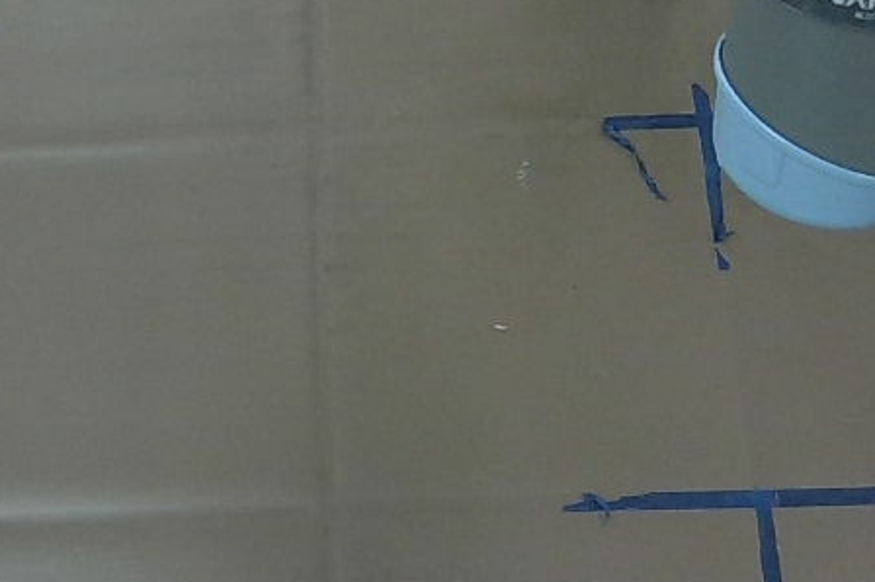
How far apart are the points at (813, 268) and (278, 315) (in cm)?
32.8
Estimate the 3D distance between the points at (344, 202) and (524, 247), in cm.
11.5
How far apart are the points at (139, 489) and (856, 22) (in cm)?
53.1
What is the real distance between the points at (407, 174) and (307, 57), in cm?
10.8
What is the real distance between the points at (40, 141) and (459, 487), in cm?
34.8
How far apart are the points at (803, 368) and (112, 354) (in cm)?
41.2
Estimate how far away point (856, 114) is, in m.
0.416
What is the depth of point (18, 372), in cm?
83.1
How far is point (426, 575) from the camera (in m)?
0.770
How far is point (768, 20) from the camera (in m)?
0.412
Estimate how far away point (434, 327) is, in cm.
82.7
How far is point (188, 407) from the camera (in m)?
0.811
